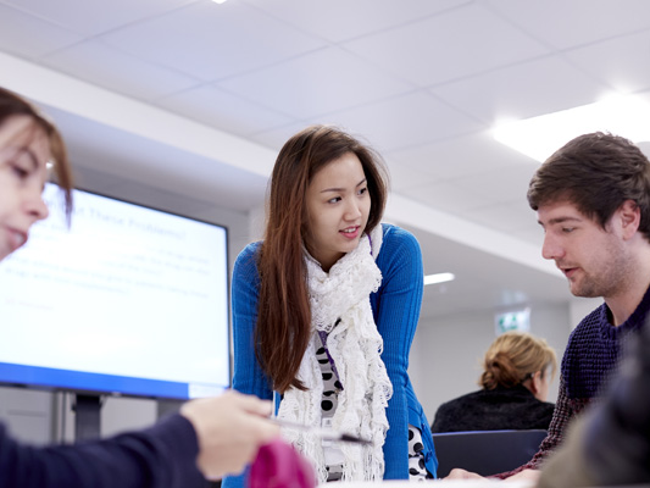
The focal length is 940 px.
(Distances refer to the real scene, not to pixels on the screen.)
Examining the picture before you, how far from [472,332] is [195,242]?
6.41m

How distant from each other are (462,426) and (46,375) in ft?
5.07

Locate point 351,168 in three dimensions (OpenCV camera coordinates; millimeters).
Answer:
(58, -161, 2017)

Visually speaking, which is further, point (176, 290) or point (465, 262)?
point (465, 262)

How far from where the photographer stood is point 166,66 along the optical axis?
4189mm

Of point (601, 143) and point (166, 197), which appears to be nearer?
point (601, 143)

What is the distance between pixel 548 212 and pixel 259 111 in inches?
125

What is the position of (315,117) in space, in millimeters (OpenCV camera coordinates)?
(-50, -650, 4828)

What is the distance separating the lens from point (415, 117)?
4.88 metres

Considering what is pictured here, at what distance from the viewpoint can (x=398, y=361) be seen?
1920mm

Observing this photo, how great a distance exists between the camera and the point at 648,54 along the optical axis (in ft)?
13.6

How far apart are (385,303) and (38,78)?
2.75 metres

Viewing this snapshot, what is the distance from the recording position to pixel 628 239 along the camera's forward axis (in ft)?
5.41

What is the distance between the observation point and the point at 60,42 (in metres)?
3.97

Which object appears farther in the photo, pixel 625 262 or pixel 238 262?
pixel 238 262

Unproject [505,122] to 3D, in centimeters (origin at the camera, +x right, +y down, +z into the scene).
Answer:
(95, -64, 495)

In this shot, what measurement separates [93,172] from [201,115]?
0.96 metres

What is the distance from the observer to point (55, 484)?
0.71 metres

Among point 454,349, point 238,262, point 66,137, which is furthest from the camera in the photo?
point 454,349

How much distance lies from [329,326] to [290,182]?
0.32 meters

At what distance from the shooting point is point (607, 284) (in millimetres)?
1615

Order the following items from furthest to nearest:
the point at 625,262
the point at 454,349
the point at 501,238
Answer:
1. the point at 454,349
2. the point at 501,238
3. the point at 625,262

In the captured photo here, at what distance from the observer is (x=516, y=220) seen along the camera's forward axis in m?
6.93
